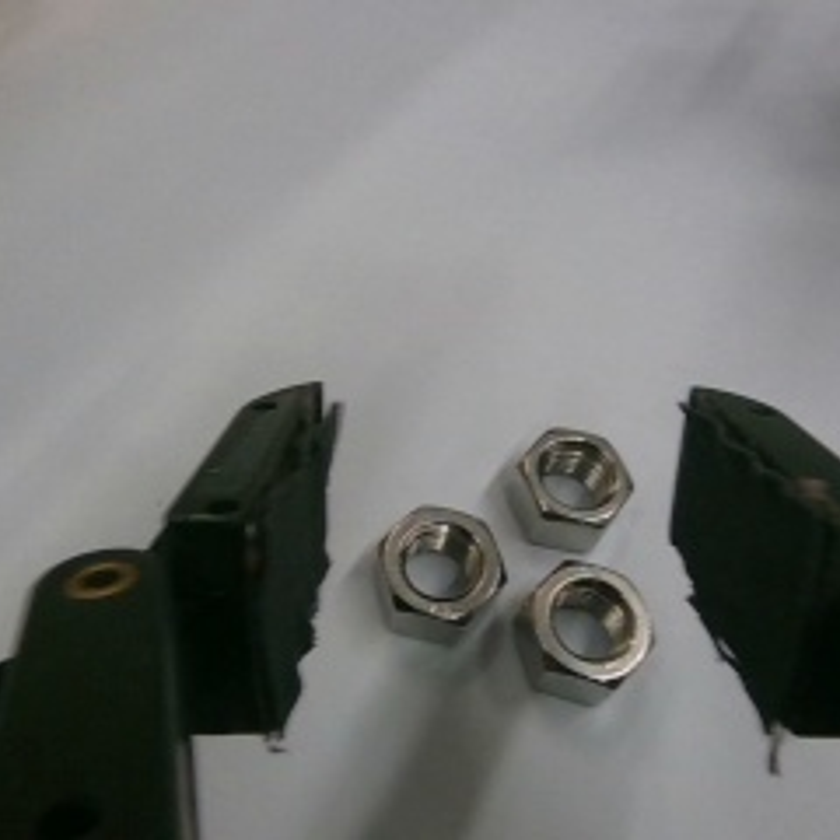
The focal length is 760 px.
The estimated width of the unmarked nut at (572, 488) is 23 mm.
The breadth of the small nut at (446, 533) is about 21 mm.
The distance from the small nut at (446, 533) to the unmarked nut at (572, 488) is 30 mm.
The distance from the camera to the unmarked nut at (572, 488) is 154 mm.
